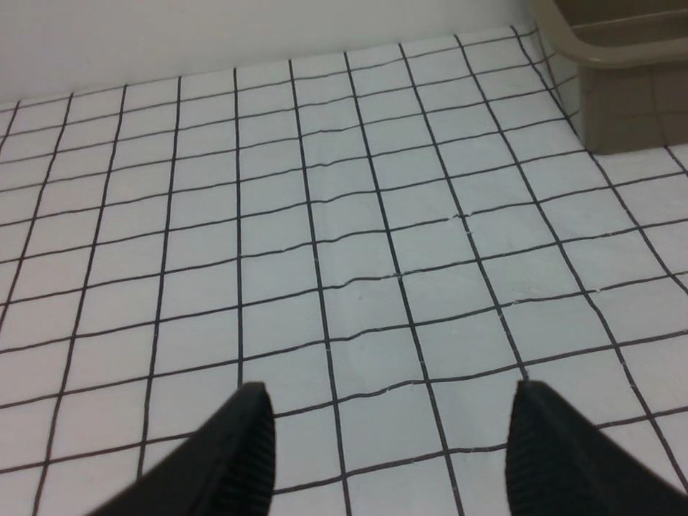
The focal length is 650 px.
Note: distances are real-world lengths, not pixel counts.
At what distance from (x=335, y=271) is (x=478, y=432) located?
0.133 m

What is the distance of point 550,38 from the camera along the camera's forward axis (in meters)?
0.370

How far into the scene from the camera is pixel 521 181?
0.420m

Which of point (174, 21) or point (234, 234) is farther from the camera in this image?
point (174, 21)

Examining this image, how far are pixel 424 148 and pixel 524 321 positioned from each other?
16.8 cm

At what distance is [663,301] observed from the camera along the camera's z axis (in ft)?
1.105

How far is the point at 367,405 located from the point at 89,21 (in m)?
0.407

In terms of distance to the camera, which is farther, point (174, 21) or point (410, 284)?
point (174, 21)

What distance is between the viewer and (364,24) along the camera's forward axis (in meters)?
0.556

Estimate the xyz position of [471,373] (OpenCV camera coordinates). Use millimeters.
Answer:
(64, 59, 324)

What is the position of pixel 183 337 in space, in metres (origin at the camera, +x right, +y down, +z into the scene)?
(-0.090, 0.045, 0.370)

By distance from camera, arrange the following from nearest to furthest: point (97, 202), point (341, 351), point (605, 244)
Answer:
1. point (341, 351)
2. point (605, 244)
3. point (97, 202)

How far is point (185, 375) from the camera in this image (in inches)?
13.78

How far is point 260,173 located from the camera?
1.529 feet

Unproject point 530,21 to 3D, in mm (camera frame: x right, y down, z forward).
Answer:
(152, -192, 525)

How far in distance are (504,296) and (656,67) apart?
0.155 meters

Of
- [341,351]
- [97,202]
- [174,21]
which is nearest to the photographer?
[341,351]

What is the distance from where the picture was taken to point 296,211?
43.2 cm

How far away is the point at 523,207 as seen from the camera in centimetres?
40.4

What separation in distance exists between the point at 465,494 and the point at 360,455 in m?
0.051

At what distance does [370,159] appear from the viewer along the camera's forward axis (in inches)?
18.13

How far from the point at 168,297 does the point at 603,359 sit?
248mm
